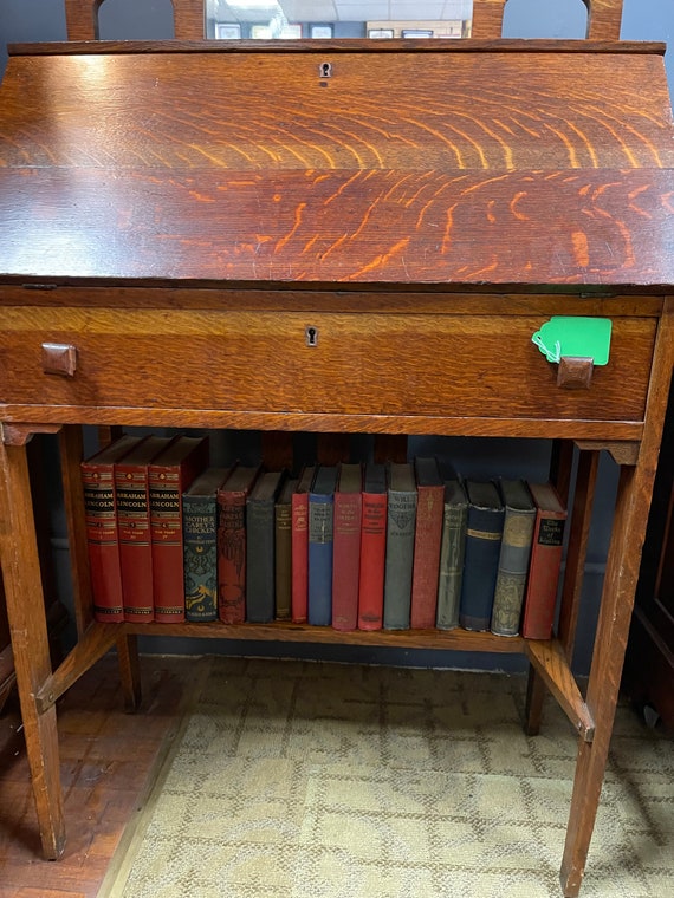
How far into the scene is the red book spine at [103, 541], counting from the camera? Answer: About 1.43 m
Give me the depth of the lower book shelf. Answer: About 1.45 m
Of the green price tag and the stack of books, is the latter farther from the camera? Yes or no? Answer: Yes
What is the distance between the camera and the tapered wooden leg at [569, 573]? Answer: About 1.45 m
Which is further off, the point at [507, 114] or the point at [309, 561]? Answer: The point at [309, 561]
